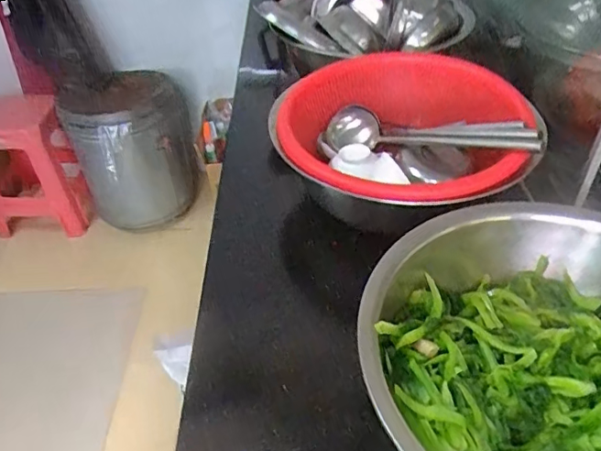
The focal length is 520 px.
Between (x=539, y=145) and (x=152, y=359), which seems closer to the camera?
(x=539, y=145)

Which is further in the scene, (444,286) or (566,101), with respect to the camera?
(566,101)

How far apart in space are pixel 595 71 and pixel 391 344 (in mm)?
942

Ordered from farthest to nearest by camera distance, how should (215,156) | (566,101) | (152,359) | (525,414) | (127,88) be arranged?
1. (215,156)
2. (127,88)
3. (152,359)
4. (566,101)
5. (525,414)

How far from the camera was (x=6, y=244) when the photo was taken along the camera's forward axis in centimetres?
230.0

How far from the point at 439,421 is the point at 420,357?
7.5 cm

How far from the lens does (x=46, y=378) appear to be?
5.518 ft

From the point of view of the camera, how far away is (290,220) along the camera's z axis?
2.654ft

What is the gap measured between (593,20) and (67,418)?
1.78 m

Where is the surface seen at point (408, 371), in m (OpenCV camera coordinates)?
(0.115, 0.157, 0.562)

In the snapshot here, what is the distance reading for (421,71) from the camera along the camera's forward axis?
979mm

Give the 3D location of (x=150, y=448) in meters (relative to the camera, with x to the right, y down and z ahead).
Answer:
(-0.466, 0.693, 1.629)

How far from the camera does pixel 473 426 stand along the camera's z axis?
1.704 ft

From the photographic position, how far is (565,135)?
1.28 metres

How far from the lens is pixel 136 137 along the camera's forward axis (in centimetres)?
200.2

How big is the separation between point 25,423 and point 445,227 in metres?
1.59

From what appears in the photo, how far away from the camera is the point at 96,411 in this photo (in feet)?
5.27

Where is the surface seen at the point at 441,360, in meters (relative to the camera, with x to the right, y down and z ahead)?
(0.150, 0.144, 0.559)

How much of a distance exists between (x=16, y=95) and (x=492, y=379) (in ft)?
5.89

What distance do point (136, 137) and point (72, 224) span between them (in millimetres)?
526

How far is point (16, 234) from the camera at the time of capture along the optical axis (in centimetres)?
228.5

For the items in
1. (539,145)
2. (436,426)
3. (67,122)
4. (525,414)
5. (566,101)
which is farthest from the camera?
(67,122)

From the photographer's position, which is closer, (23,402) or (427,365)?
(427,365)
